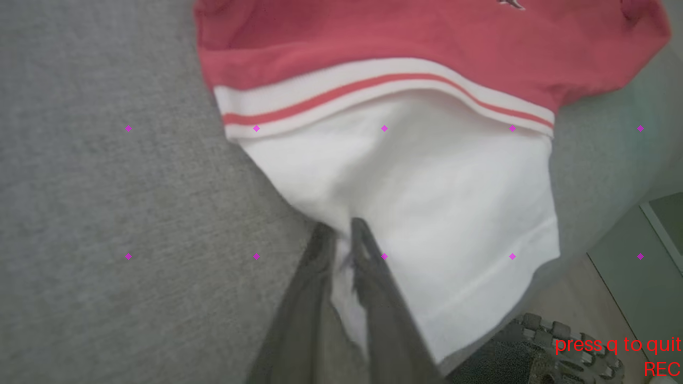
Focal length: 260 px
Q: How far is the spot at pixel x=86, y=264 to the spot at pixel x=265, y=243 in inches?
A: 1.9 inches
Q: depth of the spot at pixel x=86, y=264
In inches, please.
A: 2.8 inches
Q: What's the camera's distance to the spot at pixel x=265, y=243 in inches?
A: 3.5 inches
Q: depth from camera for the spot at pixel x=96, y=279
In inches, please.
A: 2.8 inches
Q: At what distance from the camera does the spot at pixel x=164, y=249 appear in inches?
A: 3.0 inches
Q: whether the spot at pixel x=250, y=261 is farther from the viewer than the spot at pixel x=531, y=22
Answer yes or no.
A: no
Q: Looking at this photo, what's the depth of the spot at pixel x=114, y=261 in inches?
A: 2.9 inches
